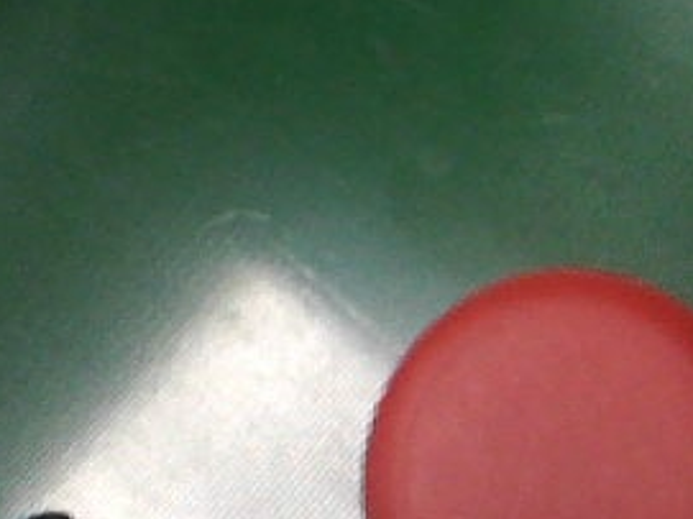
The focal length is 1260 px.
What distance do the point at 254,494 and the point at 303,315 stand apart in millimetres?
29

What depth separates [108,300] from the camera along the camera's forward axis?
8.32 inches

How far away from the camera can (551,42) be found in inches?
8.18

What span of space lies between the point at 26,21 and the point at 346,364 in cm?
9.1

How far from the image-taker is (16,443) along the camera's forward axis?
20.6cm

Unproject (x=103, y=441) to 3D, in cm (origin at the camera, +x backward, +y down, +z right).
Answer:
(-20.3, 2.8, -3.8)

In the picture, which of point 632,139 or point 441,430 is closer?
point 441,430

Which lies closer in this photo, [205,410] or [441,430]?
[441,430]

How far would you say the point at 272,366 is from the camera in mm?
200

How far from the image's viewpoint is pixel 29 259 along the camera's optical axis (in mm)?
218

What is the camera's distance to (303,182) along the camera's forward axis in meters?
0.210

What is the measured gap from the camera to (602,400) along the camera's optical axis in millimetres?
93

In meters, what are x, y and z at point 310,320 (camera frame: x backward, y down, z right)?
(-0.201, 0.010, -0.006)

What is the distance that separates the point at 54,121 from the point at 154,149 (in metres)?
0.020

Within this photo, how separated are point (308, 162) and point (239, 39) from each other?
0.028 metres

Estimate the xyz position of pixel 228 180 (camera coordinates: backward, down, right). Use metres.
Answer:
(-0.213, -0.013, -0.020)

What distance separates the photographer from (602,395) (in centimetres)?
9.3

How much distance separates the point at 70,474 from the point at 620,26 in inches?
4.48

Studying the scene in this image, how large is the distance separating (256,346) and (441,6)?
2.60 inches

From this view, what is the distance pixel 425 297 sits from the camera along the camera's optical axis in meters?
0.198
